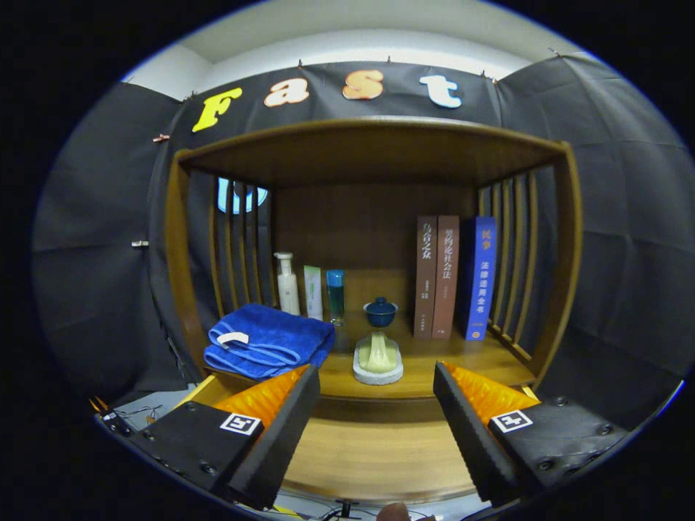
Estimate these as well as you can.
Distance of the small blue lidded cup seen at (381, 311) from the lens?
19 inches
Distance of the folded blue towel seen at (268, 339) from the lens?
13 inches
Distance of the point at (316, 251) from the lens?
23 inches
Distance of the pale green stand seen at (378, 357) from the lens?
12 inches
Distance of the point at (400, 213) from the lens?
22 inches
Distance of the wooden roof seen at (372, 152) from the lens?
12 inches
